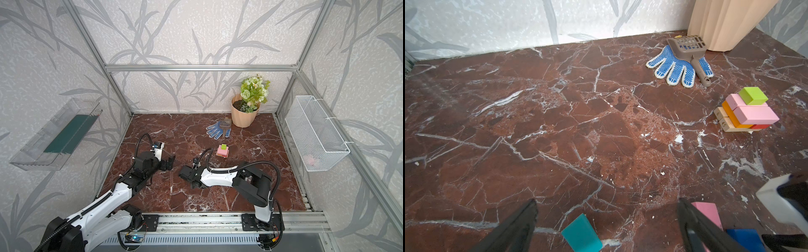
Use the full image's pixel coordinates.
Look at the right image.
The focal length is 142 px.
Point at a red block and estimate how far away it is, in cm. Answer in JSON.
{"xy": [759, 126], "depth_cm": 26.9}
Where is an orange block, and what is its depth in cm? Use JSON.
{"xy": [731, 116], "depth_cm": 28.0}
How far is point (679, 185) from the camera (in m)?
0.23
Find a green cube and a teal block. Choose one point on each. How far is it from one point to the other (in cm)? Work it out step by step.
Green cube: pixel (753, 96), depth ≈ 25.9 cm
Teal block: pixel (581, 234), depth ≈ 16.7 cm
Offset across the image ≈ 34.5 cm
Depth offset = 25.9 − 16.7 = 9.2 cm
Total distance = √(offset across the image² + depth offset²) = √(34.5² + 9.2²) = 35.7 cm
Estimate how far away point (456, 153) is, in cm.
24.1
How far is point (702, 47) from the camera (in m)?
0.40
